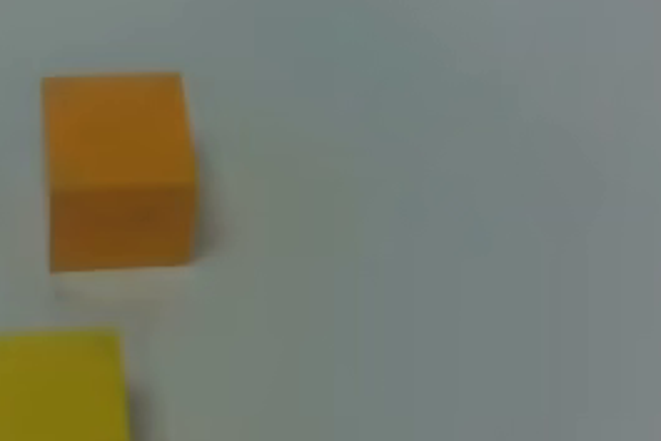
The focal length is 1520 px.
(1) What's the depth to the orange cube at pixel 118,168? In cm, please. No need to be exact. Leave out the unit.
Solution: 41
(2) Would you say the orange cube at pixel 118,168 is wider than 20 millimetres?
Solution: yes
